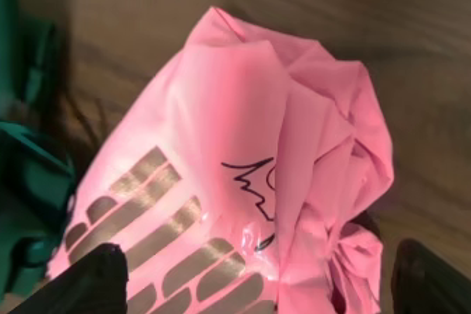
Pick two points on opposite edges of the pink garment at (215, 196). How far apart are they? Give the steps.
Real size ≈ 13.9 cm
Edges: (97, 157), (380, 250)
Size in pixels = √((380 - 97)² + (250 - 157)²) = 298 px
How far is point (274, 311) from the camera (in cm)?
17.4
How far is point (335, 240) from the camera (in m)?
0.192
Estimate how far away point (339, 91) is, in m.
0.214
